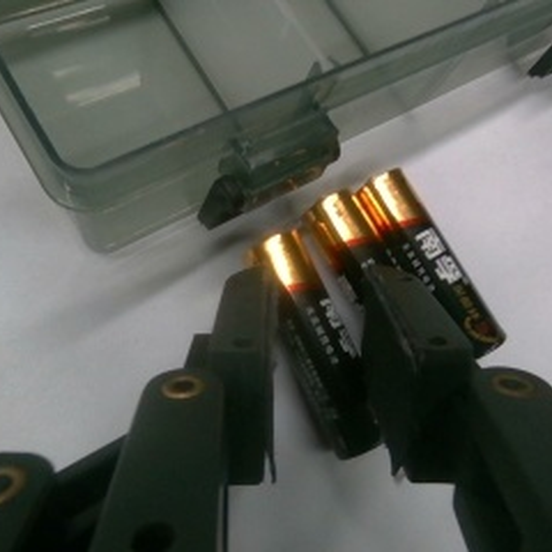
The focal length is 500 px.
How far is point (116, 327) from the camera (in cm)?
10.8
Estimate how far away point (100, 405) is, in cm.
10.3
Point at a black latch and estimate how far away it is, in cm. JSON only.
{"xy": [261, 182], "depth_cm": 9.3}
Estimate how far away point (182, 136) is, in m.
0.078
